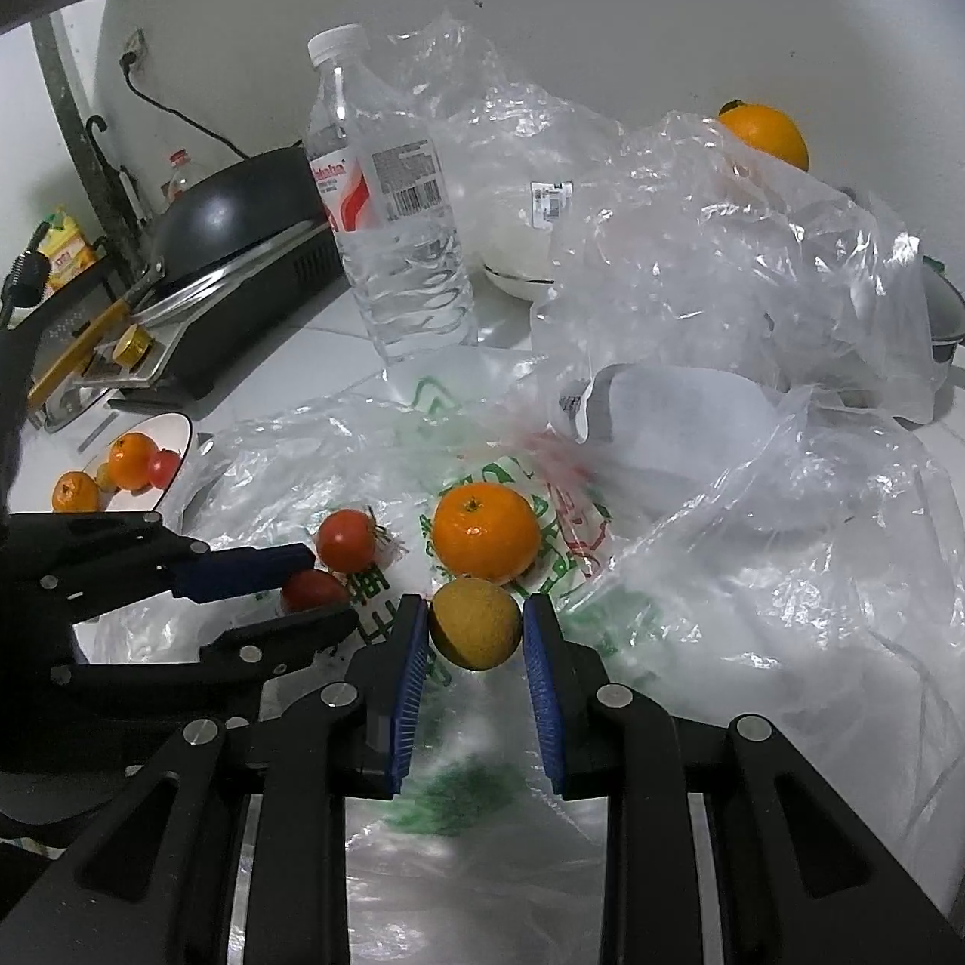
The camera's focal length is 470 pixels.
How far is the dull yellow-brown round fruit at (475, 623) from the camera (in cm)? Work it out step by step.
Actual span ≈ 2.4 cm
Edges: (475, 578), (475, 670)
Apparent span = 670 − 578 = 92 px
Distance = focal length × actual span / apparent span = 470 × 2.4 / 92 = 12.3 cm
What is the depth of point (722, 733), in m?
0.068
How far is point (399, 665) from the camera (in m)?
0.089
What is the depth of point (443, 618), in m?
0.115
